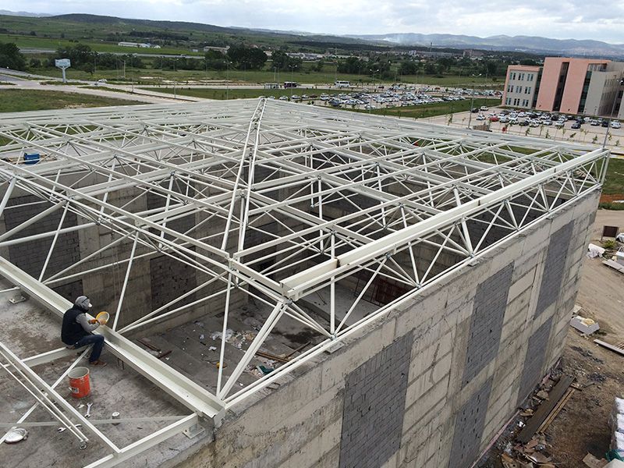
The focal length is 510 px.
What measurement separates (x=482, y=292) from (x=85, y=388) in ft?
30.4

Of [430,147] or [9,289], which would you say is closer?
[9,289]

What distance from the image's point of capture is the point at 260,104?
25.0m

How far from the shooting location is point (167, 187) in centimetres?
2038

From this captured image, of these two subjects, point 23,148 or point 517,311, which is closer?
point 517,311

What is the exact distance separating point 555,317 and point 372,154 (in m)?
10.3

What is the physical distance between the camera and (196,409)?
715 cm

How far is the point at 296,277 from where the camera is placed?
842 cm

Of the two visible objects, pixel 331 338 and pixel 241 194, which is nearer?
pixel 331 338

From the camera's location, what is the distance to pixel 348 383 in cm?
927

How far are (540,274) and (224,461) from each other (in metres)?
12.4

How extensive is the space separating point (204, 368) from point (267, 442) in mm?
9895

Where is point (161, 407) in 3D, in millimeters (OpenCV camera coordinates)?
(-2276, 2630, 7727)

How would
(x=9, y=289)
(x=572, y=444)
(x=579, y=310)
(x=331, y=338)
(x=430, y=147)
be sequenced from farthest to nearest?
(x=579, y=310) > (x=430, y=147) > (x=572, y=444) > (x=9, y=289) > (x=331, y=338)

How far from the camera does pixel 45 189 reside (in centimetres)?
1334

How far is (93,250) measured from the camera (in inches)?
699

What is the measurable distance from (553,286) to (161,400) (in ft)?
47.1

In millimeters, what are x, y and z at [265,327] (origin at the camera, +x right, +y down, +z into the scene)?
(-747, 1500, 8203)

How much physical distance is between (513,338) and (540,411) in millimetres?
3967

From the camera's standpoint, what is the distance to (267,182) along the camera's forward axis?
44.5 ft

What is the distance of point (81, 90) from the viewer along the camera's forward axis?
66688 millimetres

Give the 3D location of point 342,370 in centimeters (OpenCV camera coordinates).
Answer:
(53, 240, 899)

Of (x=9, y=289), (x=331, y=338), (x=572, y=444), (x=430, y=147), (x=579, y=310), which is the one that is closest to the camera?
(x=331, y=338)
